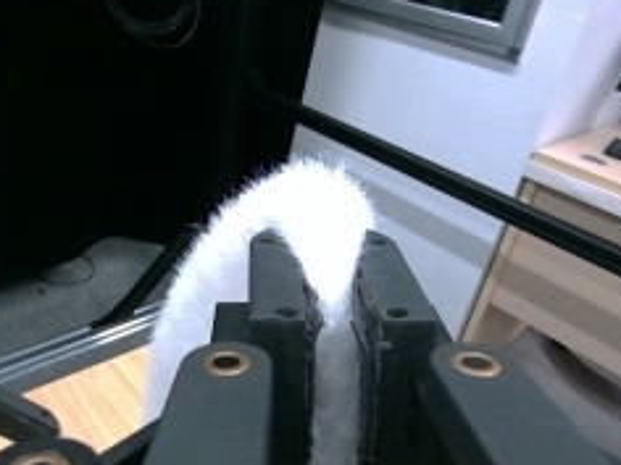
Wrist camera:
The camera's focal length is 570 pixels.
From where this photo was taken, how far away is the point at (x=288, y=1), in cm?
Close to 135.3 centimeters.
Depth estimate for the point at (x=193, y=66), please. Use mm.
Looks like 1560 millimeters.
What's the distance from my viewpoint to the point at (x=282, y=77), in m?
1.433 meters, roughly.
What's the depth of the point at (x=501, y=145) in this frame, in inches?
Estimated at 53.2 inches.
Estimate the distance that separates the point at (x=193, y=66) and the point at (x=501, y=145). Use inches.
About 32.7 inches apart.
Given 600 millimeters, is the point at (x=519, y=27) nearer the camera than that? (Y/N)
N
